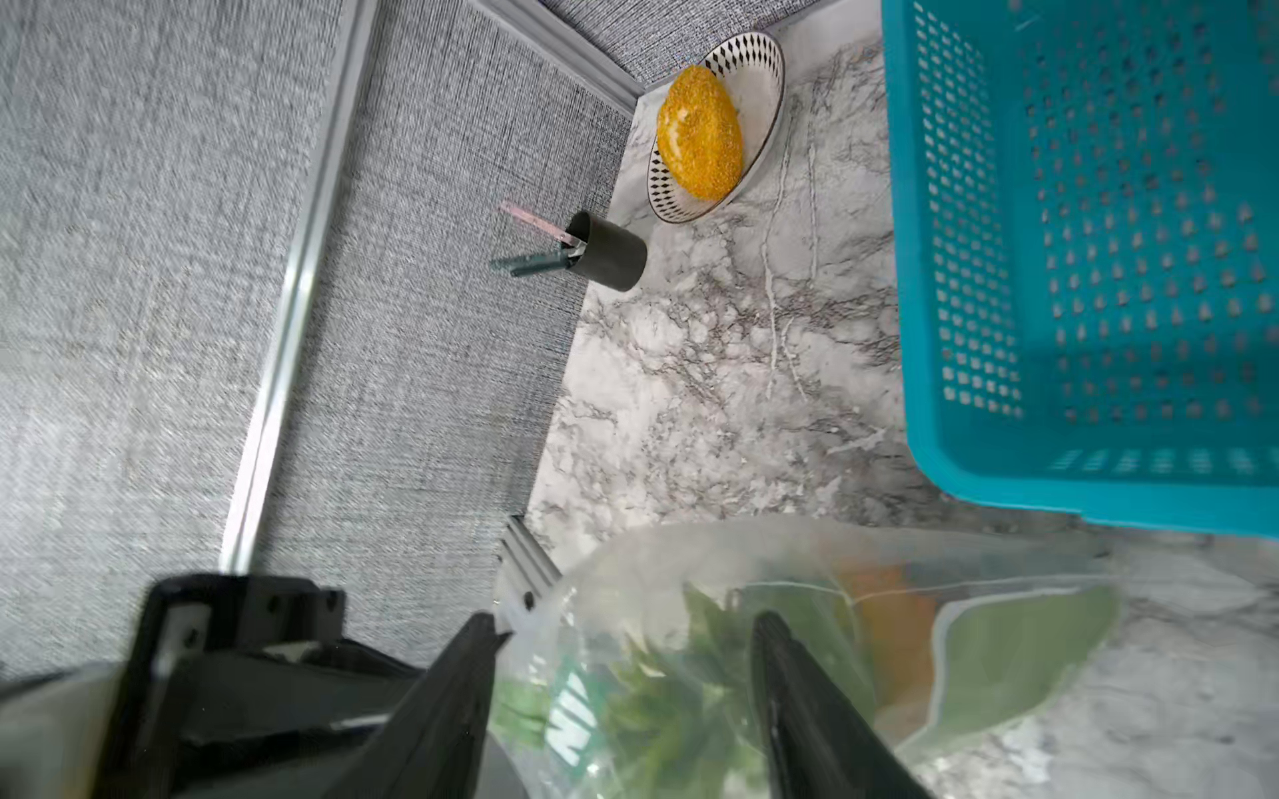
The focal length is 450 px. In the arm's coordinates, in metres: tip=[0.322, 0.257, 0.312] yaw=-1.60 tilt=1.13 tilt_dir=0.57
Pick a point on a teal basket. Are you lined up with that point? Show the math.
Teal basket: at (1086, 123)
Going straight down, the gripper lands at: (1008, 603)
Gap right in the picture: about 0.108 m
Gap up in the picture: about 0.261 m
Picture right, in the arm's axes = (cos(yaw), sin(yaw)) = (cos(-1.60), sin(-1.60)) = (-0.029, -1.000)
Picture up, in the arm's axes = (-sin(yaw), cos(yaw)) = (1.000, -0.029)
Move = gap right * picture right + gap up * picture up = 0.108 * (-0.029, -1.000) + 0.261 * (1.000, -0.029) = (0.258, -0.116) m
Goal = tip + move = (0.322, 0.257) + (0.258, -0.116) = (0.580, 0.141) m
Distance to move = sqrt(0.258^2 + (-0.116)^2) = 0.283 m
Lined up (within 0.02 m)? 0.283 >= 0.02, so no
